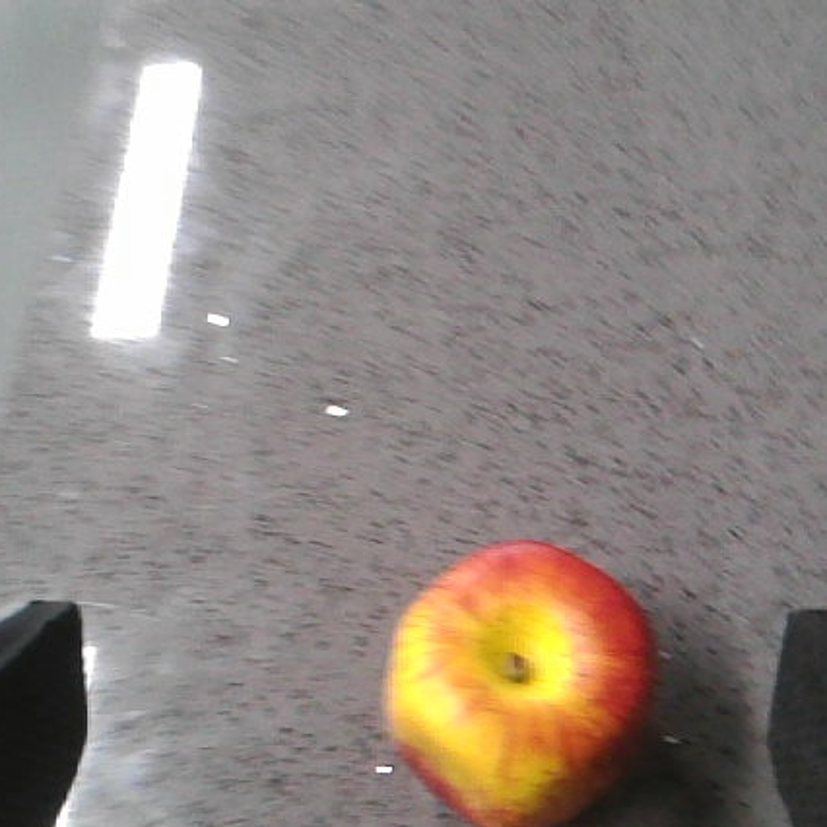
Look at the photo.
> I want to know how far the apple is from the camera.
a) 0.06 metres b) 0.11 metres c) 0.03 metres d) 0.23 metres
d
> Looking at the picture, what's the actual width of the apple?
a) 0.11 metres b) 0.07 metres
b
